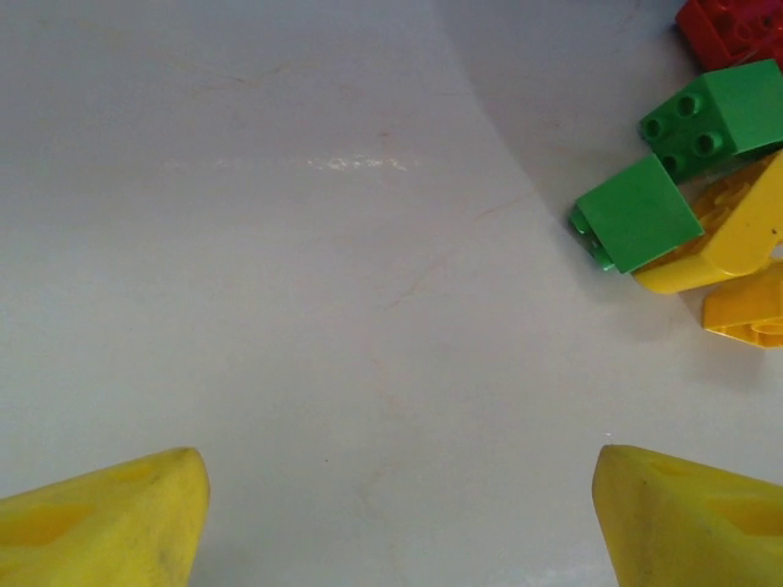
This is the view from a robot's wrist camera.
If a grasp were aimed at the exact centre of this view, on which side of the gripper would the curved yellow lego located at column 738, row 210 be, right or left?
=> right
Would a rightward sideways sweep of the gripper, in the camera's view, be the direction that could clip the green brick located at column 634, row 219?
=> yes
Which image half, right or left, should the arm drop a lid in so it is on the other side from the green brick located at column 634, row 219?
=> left
